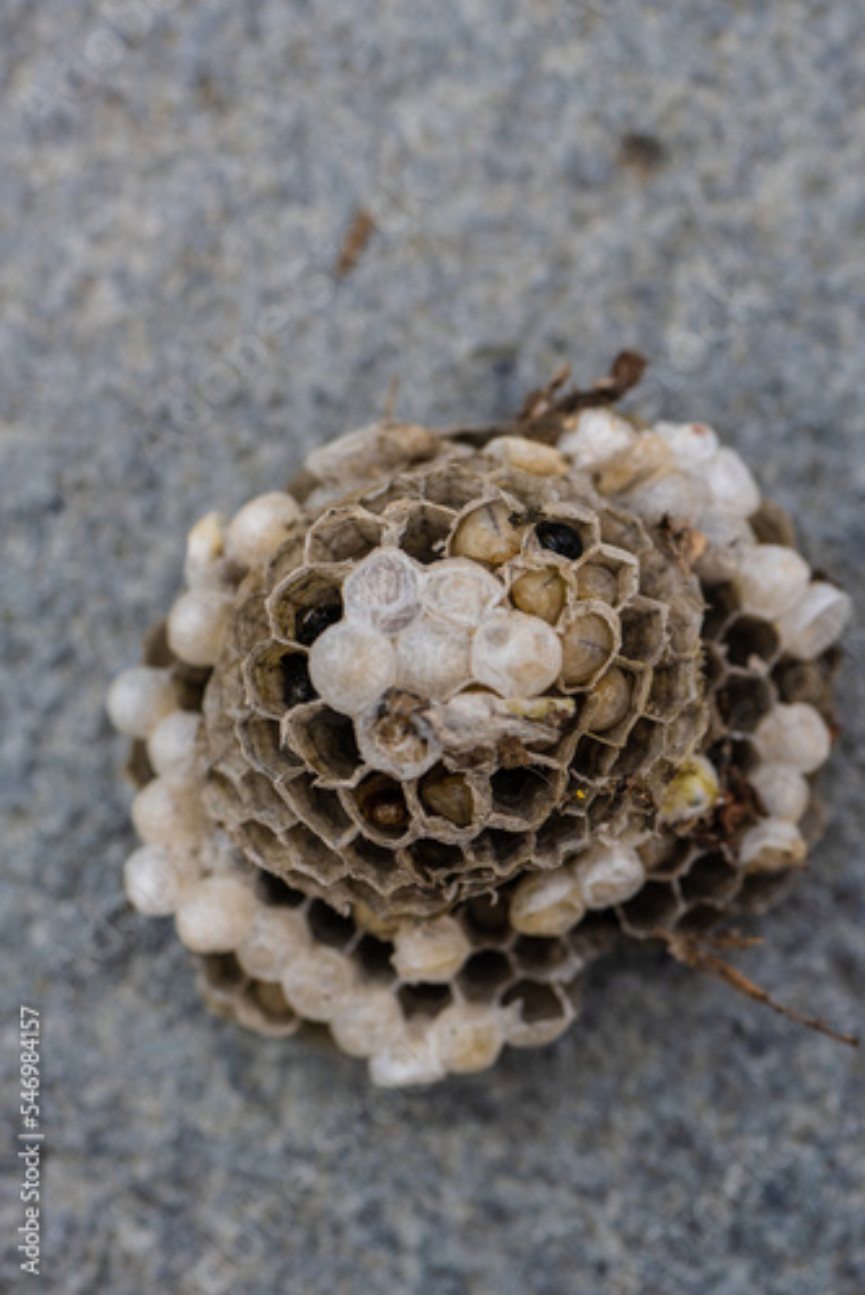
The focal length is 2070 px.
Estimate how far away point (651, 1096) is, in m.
0.141
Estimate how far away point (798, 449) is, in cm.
14.4
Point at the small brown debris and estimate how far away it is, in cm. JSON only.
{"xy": [739, 980], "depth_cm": 13.0}
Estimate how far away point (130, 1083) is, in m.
0.143
